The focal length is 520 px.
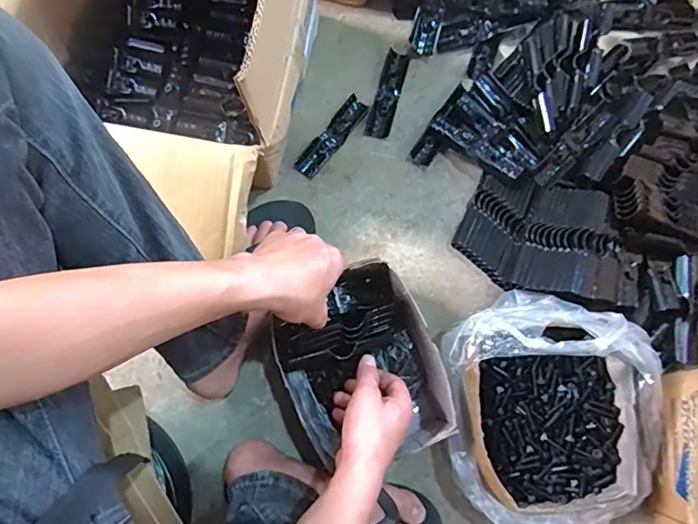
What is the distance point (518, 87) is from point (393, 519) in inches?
22.11

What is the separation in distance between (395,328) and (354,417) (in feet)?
0.461

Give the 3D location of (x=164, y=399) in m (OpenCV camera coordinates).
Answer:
(-0.230, 0.171, 0.633)

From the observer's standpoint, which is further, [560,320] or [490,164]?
[490,164]

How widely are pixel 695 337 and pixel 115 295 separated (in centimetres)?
65.4

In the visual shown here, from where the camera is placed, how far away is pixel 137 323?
13.66 inches

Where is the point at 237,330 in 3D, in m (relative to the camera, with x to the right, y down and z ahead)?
(-0.120, 0.074, 0.552)

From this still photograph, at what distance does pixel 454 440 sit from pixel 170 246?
0.377m

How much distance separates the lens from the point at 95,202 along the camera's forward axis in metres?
0.382

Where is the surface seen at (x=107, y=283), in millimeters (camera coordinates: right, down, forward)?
(-166, 15, 346)

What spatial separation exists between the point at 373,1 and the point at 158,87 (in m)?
0.323

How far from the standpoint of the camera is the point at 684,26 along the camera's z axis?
2.472ft

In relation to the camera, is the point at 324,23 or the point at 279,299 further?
the point at 324,23

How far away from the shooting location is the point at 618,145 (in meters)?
0.641

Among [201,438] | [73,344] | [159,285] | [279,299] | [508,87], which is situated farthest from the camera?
[508,87]

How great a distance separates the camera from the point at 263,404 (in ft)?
2.091

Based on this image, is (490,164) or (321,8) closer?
(490,164)

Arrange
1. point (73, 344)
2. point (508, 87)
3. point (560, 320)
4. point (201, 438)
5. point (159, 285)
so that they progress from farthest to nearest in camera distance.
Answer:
point (508, 87) > point (201, 438) > point (560, 320) > point (159, 285) > point (73, 344)

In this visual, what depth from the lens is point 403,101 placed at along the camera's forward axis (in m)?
0.722

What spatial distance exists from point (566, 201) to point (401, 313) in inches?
9.55

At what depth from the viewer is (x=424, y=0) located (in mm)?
719

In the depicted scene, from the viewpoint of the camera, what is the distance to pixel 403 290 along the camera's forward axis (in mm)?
611

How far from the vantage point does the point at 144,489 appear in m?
0.510
